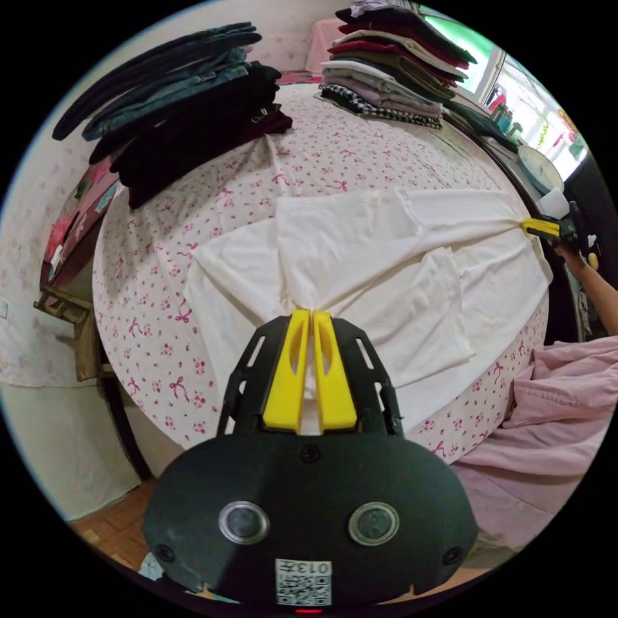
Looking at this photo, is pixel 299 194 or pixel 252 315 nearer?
pixel 252 315

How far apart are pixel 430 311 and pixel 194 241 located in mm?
380

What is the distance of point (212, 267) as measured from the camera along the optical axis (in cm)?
22.8

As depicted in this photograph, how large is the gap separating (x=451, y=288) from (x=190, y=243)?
1.400 ft

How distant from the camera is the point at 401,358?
21.1 cm

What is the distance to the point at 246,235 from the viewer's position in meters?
0.24

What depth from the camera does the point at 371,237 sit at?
24.7cm

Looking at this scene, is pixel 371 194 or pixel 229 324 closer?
pixel 229 324

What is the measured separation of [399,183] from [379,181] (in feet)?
0.15

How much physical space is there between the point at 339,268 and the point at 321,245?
0.04 metres

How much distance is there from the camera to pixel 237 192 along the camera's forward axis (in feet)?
0.88

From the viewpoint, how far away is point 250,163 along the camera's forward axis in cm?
28.8

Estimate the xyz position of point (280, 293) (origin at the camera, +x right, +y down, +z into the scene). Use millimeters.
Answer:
(-38, -25, 225)

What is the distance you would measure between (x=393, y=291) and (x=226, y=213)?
0.29 meters

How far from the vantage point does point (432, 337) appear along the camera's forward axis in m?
0.22

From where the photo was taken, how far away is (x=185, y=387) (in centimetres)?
20.2

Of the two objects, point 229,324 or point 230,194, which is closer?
point 229,324

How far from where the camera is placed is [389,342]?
21.2cm

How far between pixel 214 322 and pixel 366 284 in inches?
8.08

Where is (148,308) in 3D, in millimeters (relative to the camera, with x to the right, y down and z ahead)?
(-265, -9, 225)

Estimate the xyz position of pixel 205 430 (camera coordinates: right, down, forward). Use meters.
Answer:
(-0.144, 0.159, 0.190)
